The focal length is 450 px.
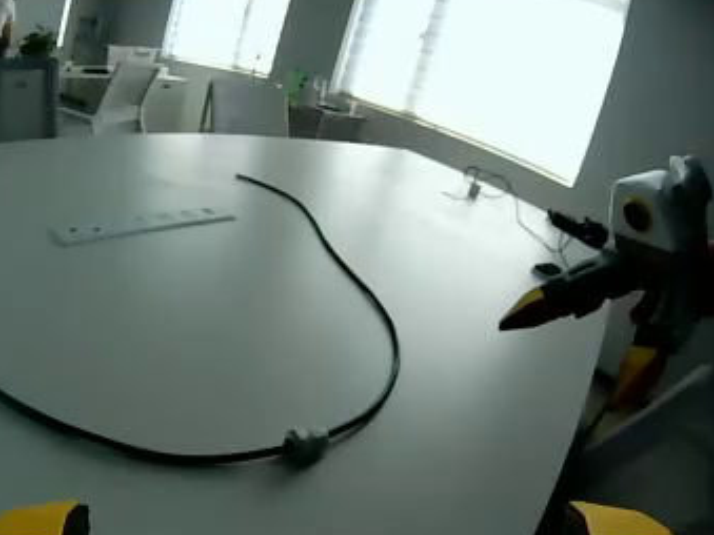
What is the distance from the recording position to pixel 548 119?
2.26 m

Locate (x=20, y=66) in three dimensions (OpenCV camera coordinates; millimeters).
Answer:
(-808, -529, 784)

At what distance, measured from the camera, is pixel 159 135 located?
1.11 metres

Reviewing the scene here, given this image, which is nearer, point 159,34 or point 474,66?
point 474,66

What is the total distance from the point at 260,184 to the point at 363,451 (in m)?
0.69

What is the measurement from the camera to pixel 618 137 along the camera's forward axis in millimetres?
1956

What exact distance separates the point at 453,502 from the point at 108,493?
0.25 metres

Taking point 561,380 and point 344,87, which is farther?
point 344,87

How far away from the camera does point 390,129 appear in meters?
2.86

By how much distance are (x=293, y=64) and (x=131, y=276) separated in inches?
130.88

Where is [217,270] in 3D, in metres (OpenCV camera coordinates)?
(-0.167, 0.002, 0.518)

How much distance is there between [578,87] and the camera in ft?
6.92

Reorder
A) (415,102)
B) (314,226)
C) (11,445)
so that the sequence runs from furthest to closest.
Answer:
(415,102), (314,226), (11,445)

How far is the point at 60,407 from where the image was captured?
259 mm

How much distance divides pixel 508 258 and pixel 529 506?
727mm

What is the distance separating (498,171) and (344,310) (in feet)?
7.16

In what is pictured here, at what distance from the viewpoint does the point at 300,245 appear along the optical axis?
66.5 centimetres

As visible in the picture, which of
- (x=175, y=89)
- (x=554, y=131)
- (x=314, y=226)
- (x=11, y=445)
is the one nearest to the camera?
(x=11, y=445)

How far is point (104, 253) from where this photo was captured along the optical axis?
474 millimetres

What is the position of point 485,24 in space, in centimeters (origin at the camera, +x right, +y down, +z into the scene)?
(80.0, -150.0, 236.5)

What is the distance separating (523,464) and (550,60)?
2462 millimetres

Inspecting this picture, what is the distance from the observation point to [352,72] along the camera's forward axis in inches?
120.14

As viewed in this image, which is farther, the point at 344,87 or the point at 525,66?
the point at 344,87
